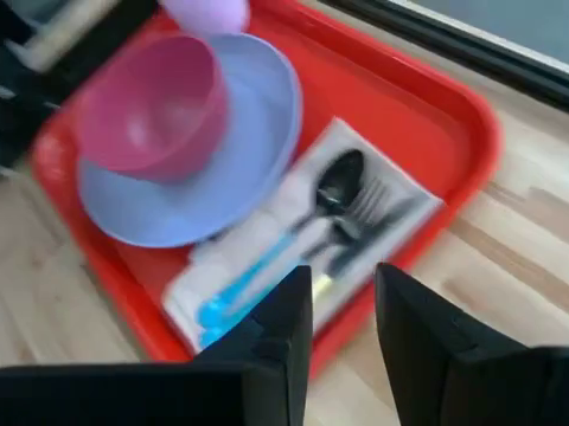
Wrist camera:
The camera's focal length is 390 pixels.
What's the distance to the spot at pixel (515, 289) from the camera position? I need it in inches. 10.8 inches
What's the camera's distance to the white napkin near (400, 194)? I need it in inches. 12.4 inches
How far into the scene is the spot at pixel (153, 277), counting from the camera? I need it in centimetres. 38.2 centimetres
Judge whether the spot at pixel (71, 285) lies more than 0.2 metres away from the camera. yes
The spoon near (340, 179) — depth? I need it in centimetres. 33.2 centimetres
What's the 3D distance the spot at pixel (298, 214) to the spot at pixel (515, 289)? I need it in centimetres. 18.1 centimetres
